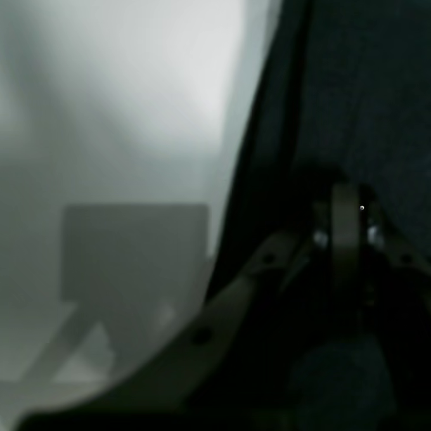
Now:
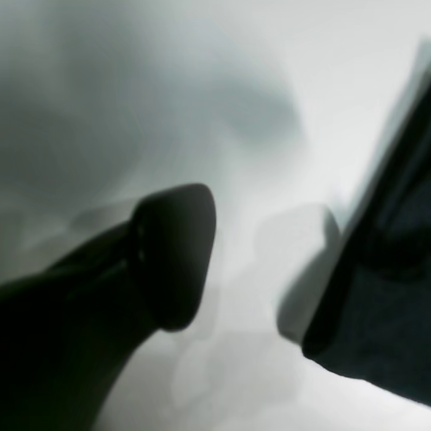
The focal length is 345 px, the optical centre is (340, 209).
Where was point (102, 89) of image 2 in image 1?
out of view
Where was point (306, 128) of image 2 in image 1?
[138, 121]
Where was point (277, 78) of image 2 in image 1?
[76, 53]
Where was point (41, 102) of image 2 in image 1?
out of view
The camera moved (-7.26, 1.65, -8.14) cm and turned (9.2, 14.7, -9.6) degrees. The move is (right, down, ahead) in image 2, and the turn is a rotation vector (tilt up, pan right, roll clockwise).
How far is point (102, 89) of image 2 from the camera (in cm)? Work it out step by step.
Match in image 1: out of view, so can't triangulate
Depth by eye ≈ 15.3 cm
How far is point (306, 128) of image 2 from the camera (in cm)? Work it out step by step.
Match in image 1: (138, 121)
Lens distortion: small
With the camera's turn undone = (138, 121) rotated by (-9.2, -14.7, 9.6) degrees = (25, 121)
Parallax in x = 25 - 306 = -281 px
Pixels from centre = 25 - 340 = -315 px
Depth = (focal length * move right - pixels from centre * move ahead) / parallax = (345 * (-7.26) - (-315) * (-8.14)) / (-281) = (-2504.7 - 2564.1) / (-281) = -5068.8 / (-281) = 18.0 cm
